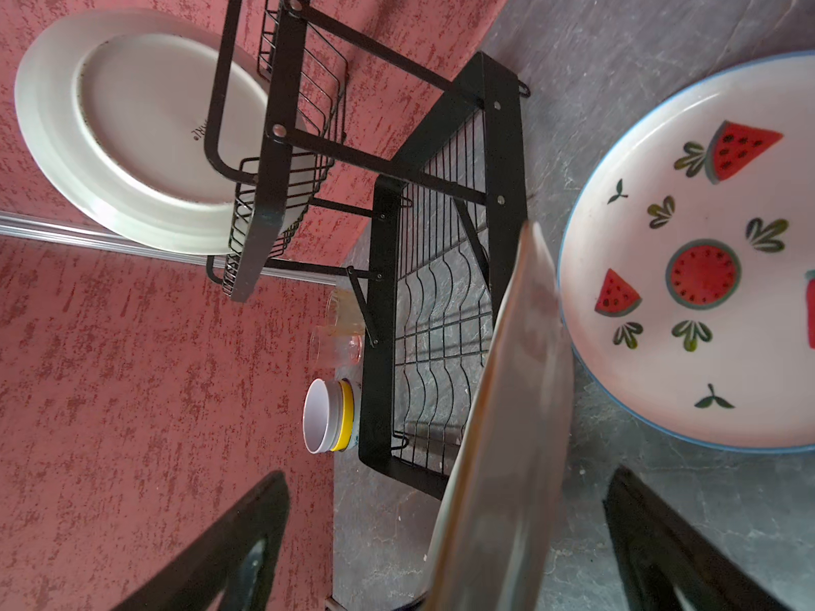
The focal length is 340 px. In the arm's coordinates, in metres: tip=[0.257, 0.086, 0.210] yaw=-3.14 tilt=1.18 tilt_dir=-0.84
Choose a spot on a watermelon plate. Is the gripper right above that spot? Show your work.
Watermelon plate: at (753, 253)
Where the gripper would land: (719, 451)
Gap right in the image: about 0.032 m
Gap up in the image: about 0.099 m
Image right, in the arm's axes = (cos(yaw), sin(yaw)) = (cos(-3.14), sin(-3.14)) = (-1.000, -0.002)
Image up, in the arm's axes = (-sin(yaw), cos(yaw)) = (0.002, -1.000)
Move = gap right * image right + gap up * image up = 0.032 * (-1.000, -0.002) + 0.099 * (0.002, -1.000) = (-0.032, -0.099) m
New position = tip + move = (0.257, 0.086) + (-0.032, -0.099) = (0.225, -0.013) m
Length of the move = sqrt((-0.032)^2 + (-0.099)^2) = 0.104 m
Lined up (within 0.02 m)? 0.104 >= 0.02, so no
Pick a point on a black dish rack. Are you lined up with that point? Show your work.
Black dish rack: at (437, 266)
Where the gripper would land: (719, 451)
Gap right in the image: about -0.279 m
Gap up in the image: about 0.194 m
Image right, in the arm's axes = (cos(yaw), sin(yaw)) = (cos(-3.14), sin(-3.14)) = (-1.000, -0.002)
Image up, in the arm's axes = (-sin(yaw), cos(yaw)) = (0.002, -1.000)
Move = gap right * image right + gap up * image up = -0.279 * (-1.000, -0.002) + 0.194 * (0.002, -1.000) = (0.279, -0.193) m
New position = tip + move = (0.257, 0.086) + (0.279, -0.193) = (0.536, -0.107) m
Length of the move = sqrt(0.279^2 + (-0.193)^2) = 0.339 m
Lined up (within 0.02 m)? 0.339 >= 0.02, so no
